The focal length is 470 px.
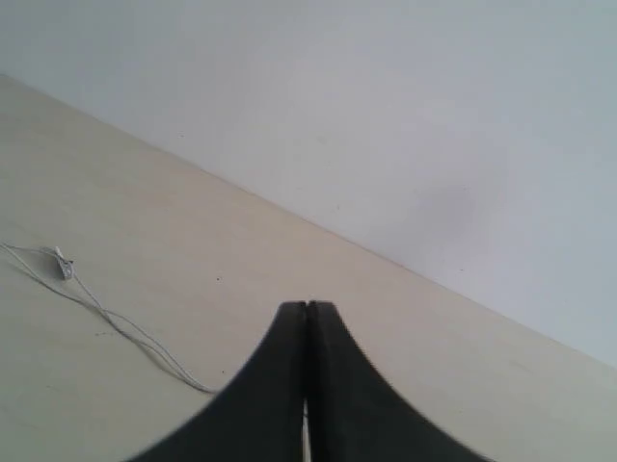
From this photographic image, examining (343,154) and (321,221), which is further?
(321,221)

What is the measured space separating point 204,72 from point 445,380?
0.49m

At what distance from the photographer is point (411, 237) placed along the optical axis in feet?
2.50

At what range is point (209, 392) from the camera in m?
0.37

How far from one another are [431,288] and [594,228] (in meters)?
0.28

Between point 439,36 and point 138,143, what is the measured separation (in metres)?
0.42

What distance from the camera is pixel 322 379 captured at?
0.271 ft

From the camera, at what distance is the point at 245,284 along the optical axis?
1.675 ft

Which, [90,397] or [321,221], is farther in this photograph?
[321,221]

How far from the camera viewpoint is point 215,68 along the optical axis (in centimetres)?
62.4

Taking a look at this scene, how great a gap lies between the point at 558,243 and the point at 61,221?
0.73 metres

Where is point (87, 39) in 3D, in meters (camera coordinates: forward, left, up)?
(0.599, 0.274, 0.212)

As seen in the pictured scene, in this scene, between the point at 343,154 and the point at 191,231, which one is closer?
the point at 191,231

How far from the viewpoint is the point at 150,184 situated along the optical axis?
57.6 centimetres

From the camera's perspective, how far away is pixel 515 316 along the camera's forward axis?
856 mm

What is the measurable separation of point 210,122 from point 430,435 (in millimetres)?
628

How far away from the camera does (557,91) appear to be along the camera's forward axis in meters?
0.66

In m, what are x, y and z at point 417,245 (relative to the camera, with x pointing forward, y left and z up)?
(0.772, -0.181, -0.059)

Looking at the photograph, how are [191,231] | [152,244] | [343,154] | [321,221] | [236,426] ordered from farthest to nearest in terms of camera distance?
[321,221] → [343,154] → [191,231] → [152,244] → [236,426]

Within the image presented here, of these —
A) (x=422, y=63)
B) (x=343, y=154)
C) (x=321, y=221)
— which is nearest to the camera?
(x=422, y=63)

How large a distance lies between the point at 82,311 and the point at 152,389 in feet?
0.28

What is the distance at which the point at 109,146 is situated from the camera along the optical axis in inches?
23.65

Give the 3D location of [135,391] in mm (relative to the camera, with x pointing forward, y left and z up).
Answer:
(336, 120, -128)
